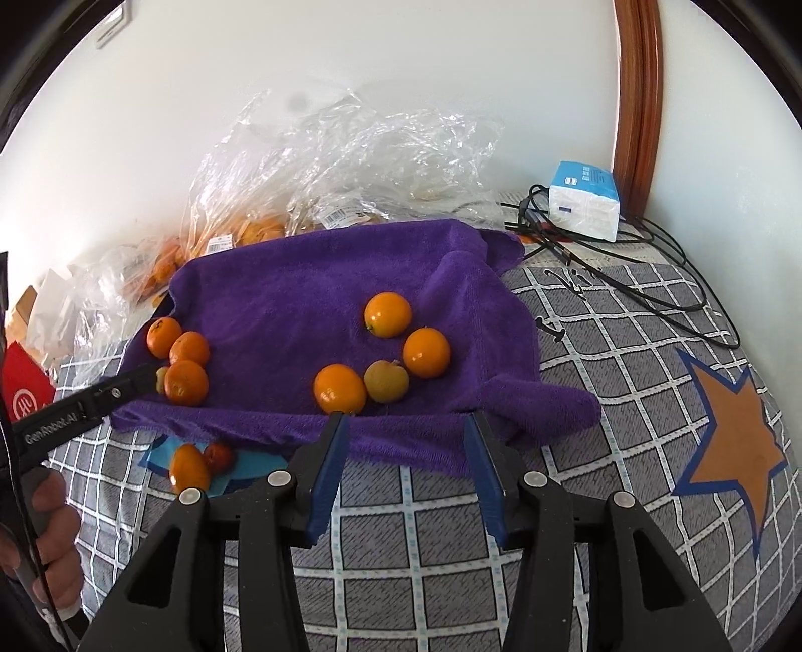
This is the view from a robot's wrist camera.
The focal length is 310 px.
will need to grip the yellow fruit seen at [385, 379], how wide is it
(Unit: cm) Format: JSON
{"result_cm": 3}
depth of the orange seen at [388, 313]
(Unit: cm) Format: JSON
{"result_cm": 22}
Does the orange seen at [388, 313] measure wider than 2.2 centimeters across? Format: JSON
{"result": true}
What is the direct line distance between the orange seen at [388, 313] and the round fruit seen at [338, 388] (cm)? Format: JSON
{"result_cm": 7}
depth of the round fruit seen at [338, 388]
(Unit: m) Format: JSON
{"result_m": 0.18}
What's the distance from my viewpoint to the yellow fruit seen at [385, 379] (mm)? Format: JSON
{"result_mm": 184}
